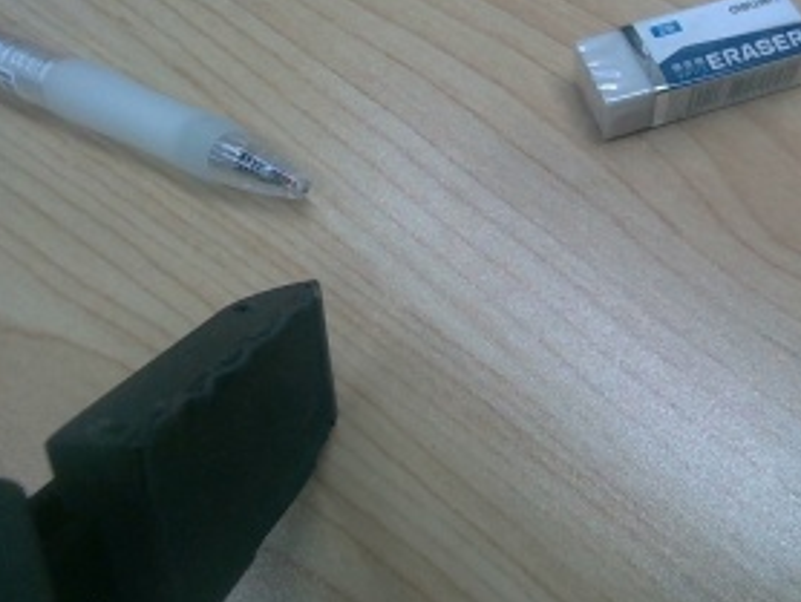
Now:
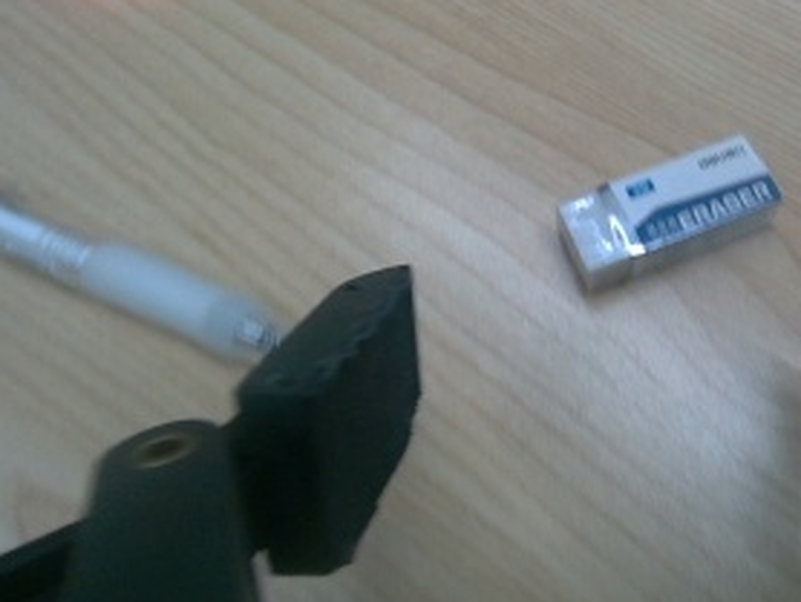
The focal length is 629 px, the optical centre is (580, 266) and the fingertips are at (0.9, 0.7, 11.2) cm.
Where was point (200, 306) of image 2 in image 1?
[171, 125]
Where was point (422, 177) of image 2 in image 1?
[427, 24]
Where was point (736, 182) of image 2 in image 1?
[770, 28]
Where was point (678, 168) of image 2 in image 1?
[707, 12]
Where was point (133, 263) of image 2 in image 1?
[98, 81]
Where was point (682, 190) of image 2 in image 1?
[711, 32]
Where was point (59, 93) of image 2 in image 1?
out of view
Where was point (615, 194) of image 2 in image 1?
[639, 33]
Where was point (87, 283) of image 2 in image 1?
[50, 100]
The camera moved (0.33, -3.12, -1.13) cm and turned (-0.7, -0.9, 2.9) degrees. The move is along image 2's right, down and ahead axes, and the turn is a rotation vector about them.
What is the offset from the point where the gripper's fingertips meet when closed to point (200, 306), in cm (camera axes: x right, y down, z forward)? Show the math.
Match in image 1: (171, 125)
Lens distortion: small
Without the rotation = (171, 125) rotated by (0.7, 0.9, -2.9) degrees = (177, 139)
Disparity in y = 139 - 306 = -167 px
Pixels from centre = 139 - 266 = -127 px
Depth = (focal length * move down - pixels from centre * move ahead) / disparity = (629 * (-3.12) - (-127) * (-1.13)) / (-167) = (-1962.48 - 143.51) / (-167) = -2105.99 / (-167) = 12.6 cm
Right of the camera = (x - centre x) * depth / focal length = (200 - 580) * 12.6 / 629 = -7.6 cm
Down from the camera = (y - centre y) * depth / focal length = (306 - 266) * 12.6 / 629 = 0.8 cm
From the fingertips = (right, down, depth) - fingertips = (-7.6, 0.8, 12.6) - (0.9, 0.7, 11.2) = (-8.5, 0.1, 1.4) cm
Would closing now pinch that exact spot? no
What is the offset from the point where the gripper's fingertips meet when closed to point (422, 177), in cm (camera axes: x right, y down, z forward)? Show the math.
Match in image 1: (427, 24)
Lens distortion: small
Without the rotation = (427, 24) rotated by (0.7, 0.9, -2.9) degrees = (424, 24)
Disparity in y = 24 - 177 = -153 px
Pixels from centre = 24 - 266 = -242 px
Depth = (focal length * move down - pixels from centre * move ahead) / disparity = (629 * (-3.12) - (-242) * (-1.13)) / (-153) = (-1962.48 - 273.46) / (-153) = -2235.94 / (-153) = 14.6 cm
Right of the camera = (x - centre x) * depth / focal length = (422 - 580) * 14.6 / 629 = -3.7 cm
Down from the camera = (y - centre y) * depth / focal length = (177 - 266) * 14.6 / 629 = -2.1 cm
From the fingertips = (right, down, depth) - fingertips = (-3.7, -2.1, 14.6) - (0.9, 0.7, 11.2) = (-4.6, -2.8, 3.4) cm
Would closing now pinch that exact spot? no
